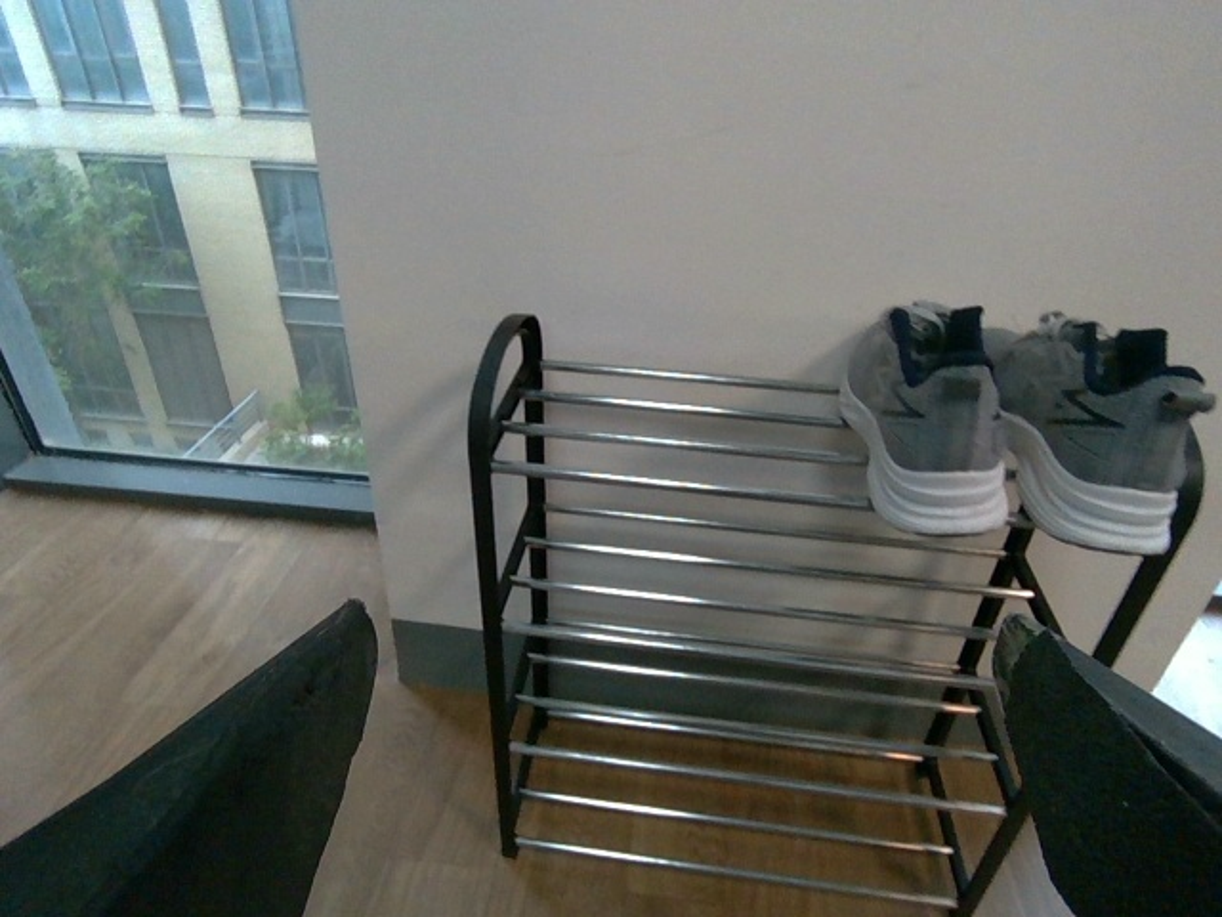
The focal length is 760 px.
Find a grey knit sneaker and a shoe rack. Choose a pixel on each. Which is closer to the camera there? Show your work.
Grey knit sneaker: at (919, 392), depth ≈ 45.7 cm
Shoe rack: at (613, 524), depth ≈ 72.6 cm
Compare the depths: 45.7 < 72.6
Closer: grey knit sneaker
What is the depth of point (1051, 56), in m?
0.490
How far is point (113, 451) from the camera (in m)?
1.441
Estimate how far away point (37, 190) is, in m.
1.149
